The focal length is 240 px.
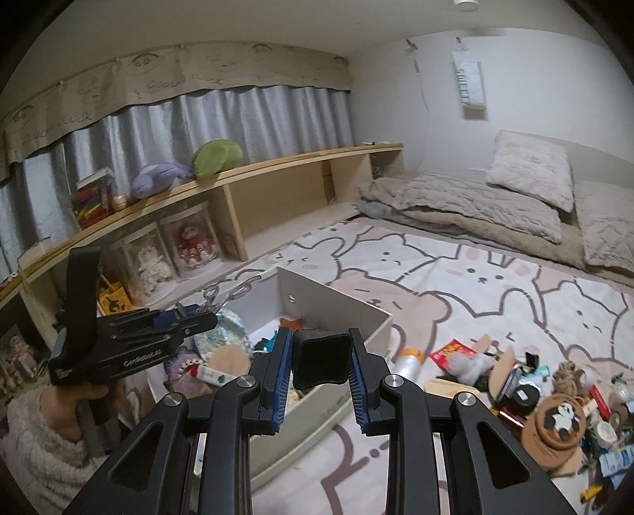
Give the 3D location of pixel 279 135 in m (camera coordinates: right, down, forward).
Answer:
(-0.188, -0.638, 1.003)

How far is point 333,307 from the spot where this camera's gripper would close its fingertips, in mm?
277

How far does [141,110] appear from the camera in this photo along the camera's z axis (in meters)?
0.56

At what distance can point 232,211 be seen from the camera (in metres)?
0.66

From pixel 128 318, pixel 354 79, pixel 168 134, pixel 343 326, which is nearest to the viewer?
pixel 128 318

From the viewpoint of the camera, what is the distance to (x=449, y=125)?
940mm

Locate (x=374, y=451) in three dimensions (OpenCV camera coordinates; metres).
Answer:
(0.069, 0.227, 0.243)

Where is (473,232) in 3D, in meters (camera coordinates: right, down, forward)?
(0.526, -0.136, 0.708)

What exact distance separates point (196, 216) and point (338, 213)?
24.04 inches

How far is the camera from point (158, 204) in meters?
0.50

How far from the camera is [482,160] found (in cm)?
91.0

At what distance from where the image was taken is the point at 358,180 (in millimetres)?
1107

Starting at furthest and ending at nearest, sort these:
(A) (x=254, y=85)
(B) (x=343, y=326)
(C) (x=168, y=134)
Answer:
(A) (x=254, y=85), (C) (x=168, y=134), (B) (x=343, y=326)

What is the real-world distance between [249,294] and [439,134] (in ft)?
3.95

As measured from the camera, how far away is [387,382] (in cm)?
7.4

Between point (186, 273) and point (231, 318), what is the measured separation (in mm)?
409

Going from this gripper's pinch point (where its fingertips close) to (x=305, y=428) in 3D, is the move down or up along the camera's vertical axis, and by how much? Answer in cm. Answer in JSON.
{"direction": "down", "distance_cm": 13.9}

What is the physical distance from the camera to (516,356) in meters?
0.29

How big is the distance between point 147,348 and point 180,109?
3.121ft

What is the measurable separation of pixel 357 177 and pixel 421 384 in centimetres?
100.1

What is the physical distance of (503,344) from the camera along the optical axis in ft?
1.12

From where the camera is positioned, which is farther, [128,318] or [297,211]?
[297,211]

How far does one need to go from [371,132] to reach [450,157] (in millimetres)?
507

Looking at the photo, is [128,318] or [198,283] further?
[198,283]

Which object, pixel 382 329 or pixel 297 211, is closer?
pixel 382 329

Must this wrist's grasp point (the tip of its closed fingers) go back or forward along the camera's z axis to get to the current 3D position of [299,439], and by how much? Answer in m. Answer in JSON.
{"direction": "forward", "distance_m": 0.102}

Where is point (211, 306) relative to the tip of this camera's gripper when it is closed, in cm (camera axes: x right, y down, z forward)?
(-12.5, 0.3, 12.8)
